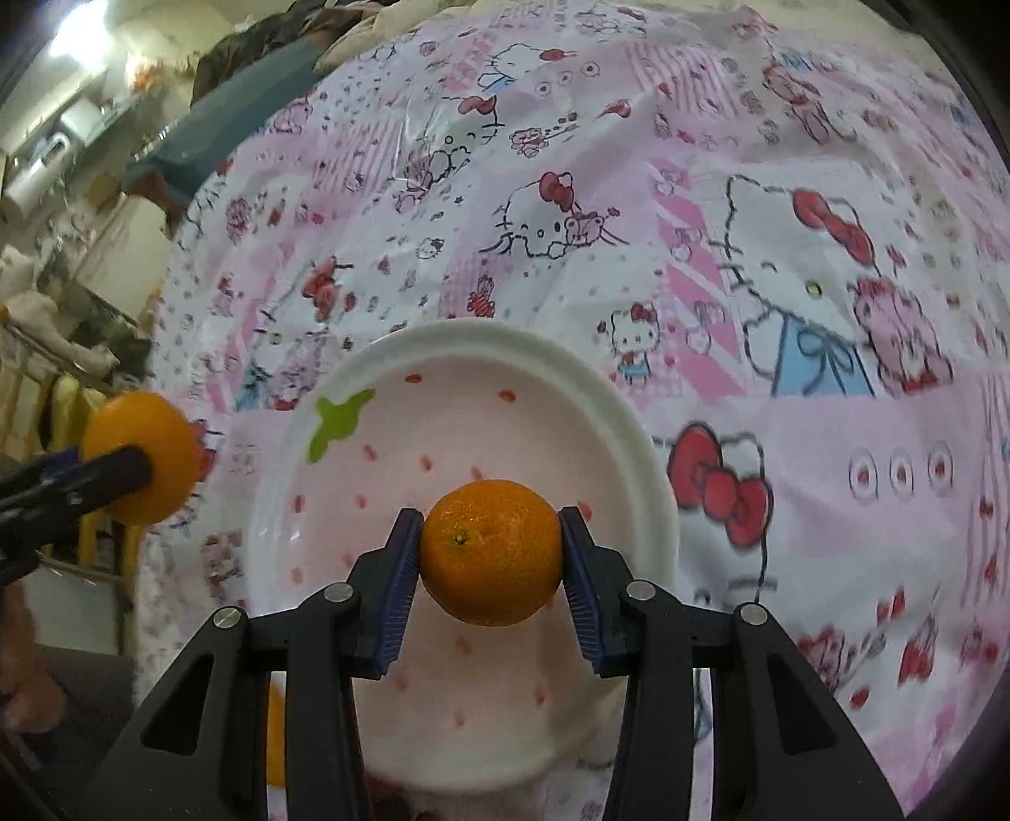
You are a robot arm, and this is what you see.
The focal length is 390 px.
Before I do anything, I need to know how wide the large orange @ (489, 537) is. Around 1.5 inches, I'd say.
